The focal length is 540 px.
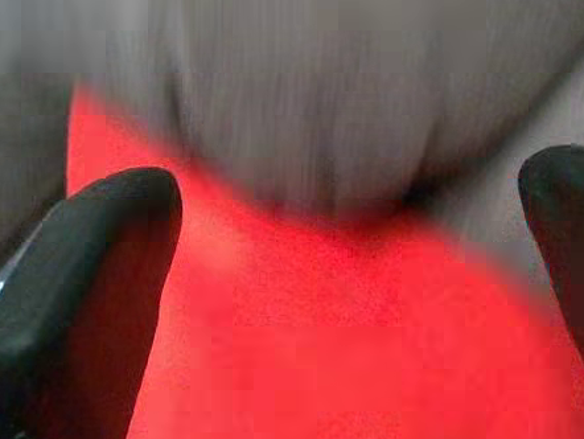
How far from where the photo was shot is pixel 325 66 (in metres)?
0.115

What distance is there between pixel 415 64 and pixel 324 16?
24 mm

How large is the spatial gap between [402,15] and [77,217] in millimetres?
80

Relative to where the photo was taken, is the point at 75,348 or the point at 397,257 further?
the point at 397,257

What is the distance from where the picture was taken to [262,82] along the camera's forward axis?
11.6cm

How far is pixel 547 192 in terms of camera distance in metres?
0.089

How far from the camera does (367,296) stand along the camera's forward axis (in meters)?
0.155

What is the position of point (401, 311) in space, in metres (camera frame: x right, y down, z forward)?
(0.030, 0.025, 0.148)

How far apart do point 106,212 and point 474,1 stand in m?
0.093

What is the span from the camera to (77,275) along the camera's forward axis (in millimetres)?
64

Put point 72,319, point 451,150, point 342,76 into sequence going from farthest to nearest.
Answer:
1. point 451,150
2. point 342,76
3. point 72,319

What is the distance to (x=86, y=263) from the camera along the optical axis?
0.215 feet

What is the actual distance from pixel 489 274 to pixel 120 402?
0.320 ft

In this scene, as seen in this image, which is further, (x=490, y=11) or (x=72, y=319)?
(x=490, y=11)

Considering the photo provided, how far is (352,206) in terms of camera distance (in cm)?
14.1

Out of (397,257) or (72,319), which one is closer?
(72,319)

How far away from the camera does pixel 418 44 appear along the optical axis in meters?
0.117

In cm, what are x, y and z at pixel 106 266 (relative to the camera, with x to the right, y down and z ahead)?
(-2.3, 0.6, 6.8)

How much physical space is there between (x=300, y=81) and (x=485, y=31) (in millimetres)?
46

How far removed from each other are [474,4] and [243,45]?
0.053 meters

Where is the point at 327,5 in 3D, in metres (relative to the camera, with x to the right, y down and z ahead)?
(0.007, -0.045, 0.111)

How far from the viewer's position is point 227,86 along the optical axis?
11.7 cm

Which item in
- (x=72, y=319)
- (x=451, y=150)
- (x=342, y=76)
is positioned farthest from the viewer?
(x=451, y=150)
